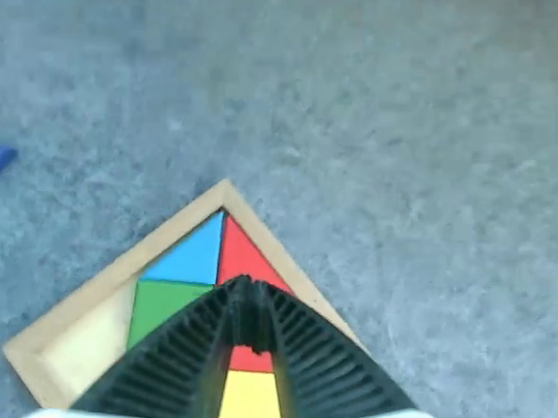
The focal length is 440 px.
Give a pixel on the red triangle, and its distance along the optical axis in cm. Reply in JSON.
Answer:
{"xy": [247, 253], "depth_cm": 20.4}

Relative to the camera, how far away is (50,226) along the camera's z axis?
20.6 cm

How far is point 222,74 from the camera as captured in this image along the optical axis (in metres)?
0.23

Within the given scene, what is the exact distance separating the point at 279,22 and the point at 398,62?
68 mm

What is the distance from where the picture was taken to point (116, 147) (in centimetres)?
21.6

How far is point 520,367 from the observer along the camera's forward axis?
0.22m

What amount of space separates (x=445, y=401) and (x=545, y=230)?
104mm

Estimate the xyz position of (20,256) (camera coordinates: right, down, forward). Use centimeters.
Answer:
(-11.8, 2.2, 20.2)

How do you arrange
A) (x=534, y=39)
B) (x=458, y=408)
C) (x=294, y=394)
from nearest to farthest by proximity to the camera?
(x=294, y=394) < (x=458, y=408) < (x=534, y=39)

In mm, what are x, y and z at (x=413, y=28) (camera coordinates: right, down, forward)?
(76, -101, 246)

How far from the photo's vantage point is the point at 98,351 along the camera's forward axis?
0.639ft

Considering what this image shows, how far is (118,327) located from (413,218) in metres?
0.15

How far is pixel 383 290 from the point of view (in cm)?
21.6

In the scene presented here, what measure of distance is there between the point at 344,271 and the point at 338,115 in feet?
0.27

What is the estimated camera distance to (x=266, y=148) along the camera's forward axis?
0.22 meters

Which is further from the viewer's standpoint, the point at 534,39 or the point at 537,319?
the point at 534,39

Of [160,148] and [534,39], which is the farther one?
[534,39]

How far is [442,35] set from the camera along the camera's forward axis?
247mm

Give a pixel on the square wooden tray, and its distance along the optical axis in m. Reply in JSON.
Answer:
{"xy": [115, 270], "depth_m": 0.197}
